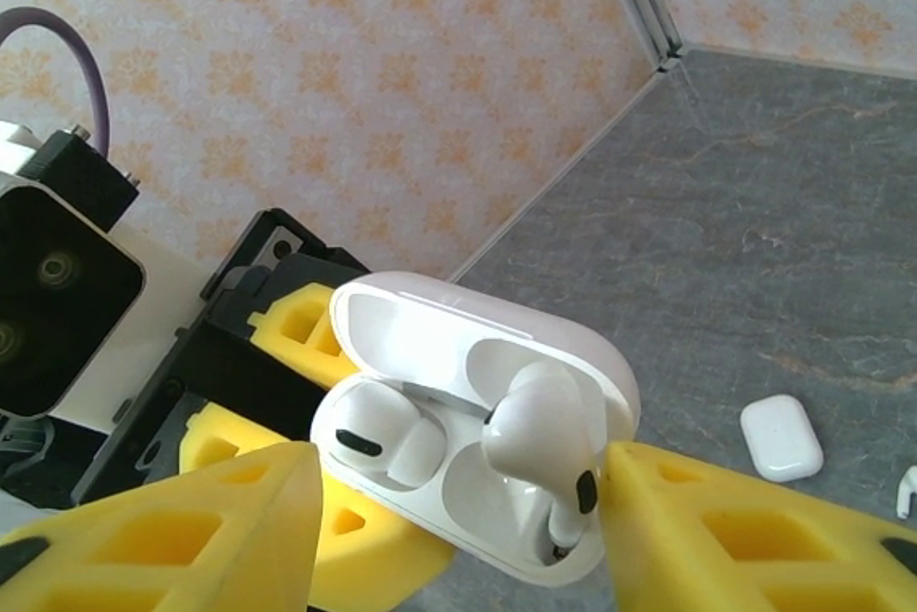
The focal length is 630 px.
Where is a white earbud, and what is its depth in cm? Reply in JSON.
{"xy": [916, 483], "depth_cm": 38.3}
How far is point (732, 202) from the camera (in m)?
0.624
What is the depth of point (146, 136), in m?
0.654
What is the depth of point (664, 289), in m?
0.601
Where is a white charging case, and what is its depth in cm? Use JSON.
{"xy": [439, 341], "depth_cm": 10.9}
